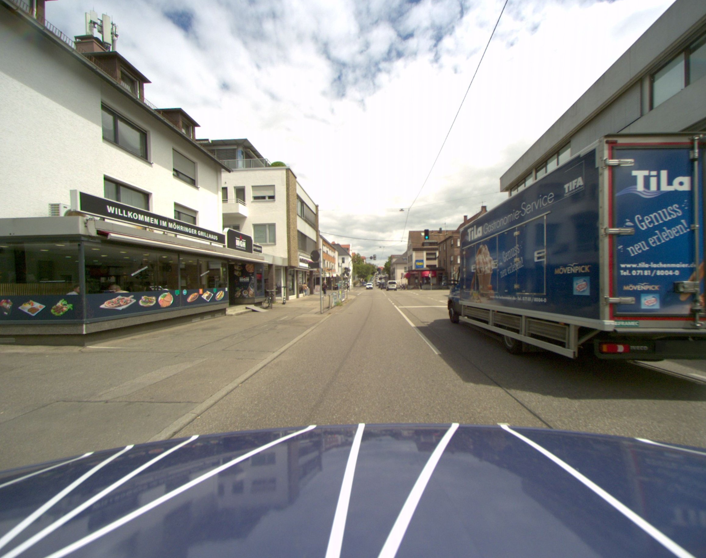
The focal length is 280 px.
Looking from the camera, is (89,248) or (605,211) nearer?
(605,211)

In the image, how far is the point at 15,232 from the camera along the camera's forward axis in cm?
673

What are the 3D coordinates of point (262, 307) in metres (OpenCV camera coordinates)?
(-5.58, 1.81, 17.33)

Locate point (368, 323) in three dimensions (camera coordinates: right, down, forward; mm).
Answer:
(656, 1851, 11532)

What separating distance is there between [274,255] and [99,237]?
15.8 metres

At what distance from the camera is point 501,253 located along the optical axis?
5.77m

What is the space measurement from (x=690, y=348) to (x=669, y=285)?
1.89 feet

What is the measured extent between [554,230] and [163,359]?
316 inches

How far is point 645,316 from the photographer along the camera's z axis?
2.72 meters

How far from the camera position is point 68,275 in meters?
15.7

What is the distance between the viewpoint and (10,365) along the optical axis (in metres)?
5.97

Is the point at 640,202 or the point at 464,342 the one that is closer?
the point at 640,202

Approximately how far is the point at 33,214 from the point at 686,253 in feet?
44.4

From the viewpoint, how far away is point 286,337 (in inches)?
339

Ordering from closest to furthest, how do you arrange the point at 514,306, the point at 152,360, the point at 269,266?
the point at 514,306 → the point at 152,360 → the point at 269,266

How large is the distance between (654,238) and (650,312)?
2.38 ft

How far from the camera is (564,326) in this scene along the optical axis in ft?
12.6

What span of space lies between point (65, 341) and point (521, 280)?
10.2 m

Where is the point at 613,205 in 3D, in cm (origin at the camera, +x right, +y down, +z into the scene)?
(295, -83, 307)

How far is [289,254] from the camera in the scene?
22.8 metres

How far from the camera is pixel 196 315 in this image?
424 inches

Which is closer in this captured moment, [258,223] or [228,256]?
[228,256]

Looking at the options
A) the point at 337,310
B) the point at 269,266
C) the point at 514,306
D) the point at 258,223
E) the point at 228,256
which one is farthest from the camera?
the point at 258,223
